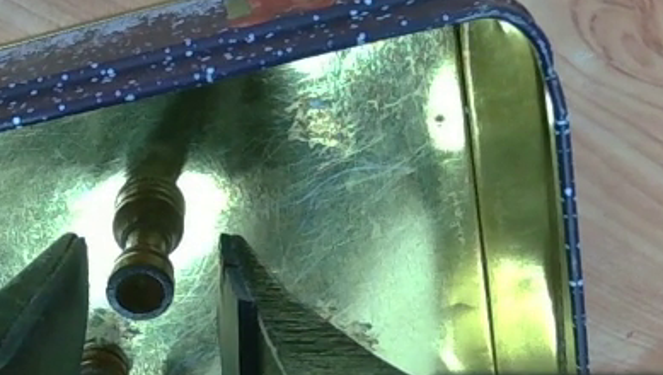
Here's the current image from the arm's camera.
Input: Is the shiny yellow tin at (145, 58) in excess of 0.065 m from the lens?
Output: yes
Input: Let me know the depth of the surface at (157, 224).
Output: 0.153 m
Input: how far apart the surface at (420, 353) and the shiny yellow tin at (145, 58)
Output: 0.114 m
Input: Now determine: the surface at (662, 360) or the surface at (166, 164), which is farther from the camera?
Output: the surface at (662, 360)
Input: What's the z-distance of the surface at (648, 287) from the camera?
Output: 0.206 m
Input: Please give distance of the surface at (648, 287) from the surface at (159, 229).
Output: 0.128 m
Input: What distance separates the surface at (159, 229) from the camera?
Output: 0.152 m
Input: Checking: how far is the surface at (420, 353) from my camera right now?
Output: 0.199 m
